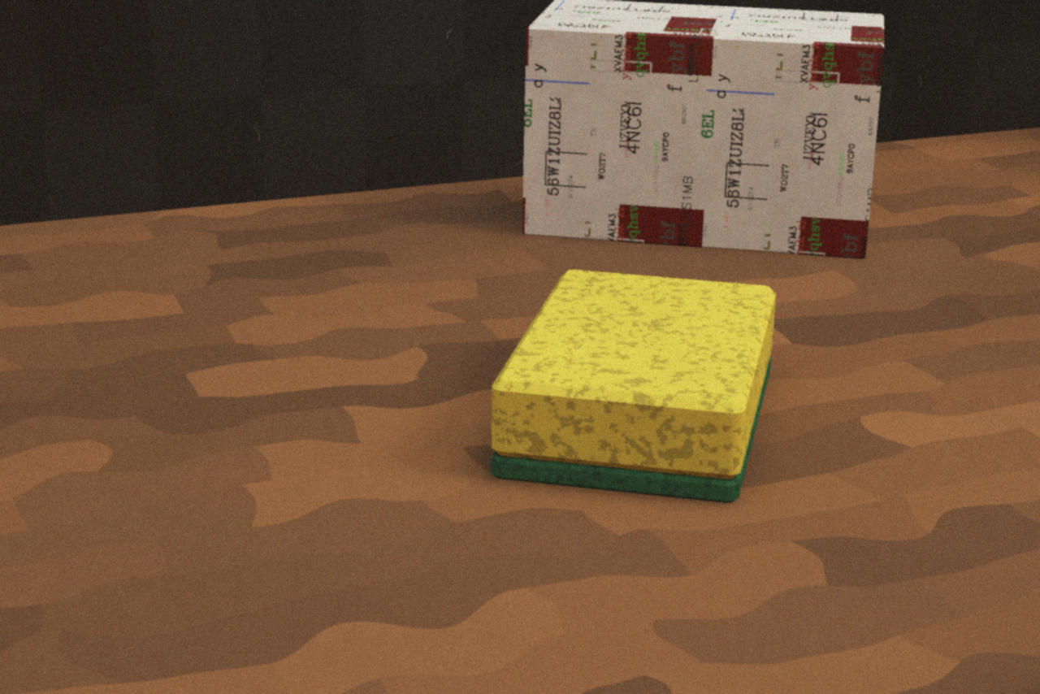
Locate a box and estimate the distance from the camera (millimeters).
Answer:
[702,126], 640 millimeters

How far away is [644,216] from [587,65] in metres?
0.06

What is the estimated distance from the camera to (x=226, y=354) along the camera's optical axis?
545 millimetres

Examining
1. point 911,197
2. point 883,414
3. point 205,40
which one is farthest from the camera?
point 205,40

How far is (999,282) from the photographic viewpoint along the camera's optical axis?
0.62m

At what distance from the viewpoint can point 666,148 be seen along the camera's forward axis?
645 mm

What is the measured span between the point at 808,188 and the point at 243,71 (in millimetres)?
278

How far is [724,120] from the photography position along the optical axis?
0.64 meters

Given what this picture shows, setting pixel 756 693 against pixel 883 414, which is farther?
pixel 883 414

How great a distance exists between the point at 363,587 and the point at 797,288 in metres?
0.25

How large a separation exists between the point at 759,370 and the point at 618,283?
61 millimetres

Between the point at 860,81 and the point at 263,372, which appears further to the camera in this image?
the point at 860,81

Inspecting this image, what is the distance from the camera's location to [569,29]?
63.7cm

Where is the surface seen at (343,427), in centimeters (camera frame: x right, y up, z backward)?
(-4.7, -2.2, -49.5)

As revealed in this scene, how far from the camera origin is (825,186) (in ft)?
2.10

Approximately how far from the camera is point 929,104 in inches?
37.41

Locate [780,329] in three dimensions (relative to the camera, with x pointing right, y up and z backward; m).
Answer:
(0.081, 0.005, -0.576)

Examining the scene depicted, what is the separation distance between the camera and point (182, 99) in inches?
31.17
